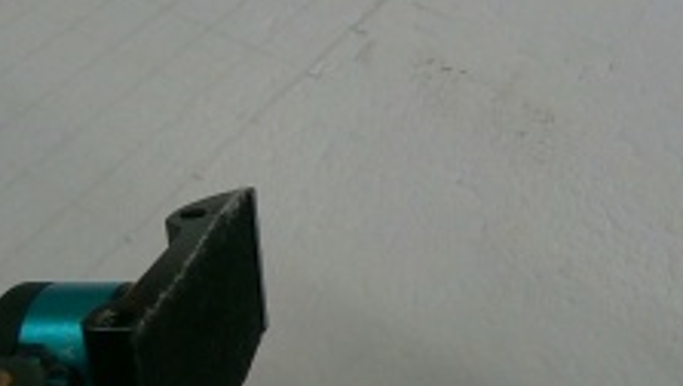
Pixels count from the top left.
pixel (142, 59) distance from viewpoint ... 21.5 centimeters
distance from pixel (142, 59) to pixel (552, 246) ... 13.7 centimeters
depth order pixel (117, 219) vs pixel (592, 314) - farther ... Pixel (117, 219)
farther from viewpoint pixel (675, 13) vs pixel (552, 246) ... Pixel (675, 13)
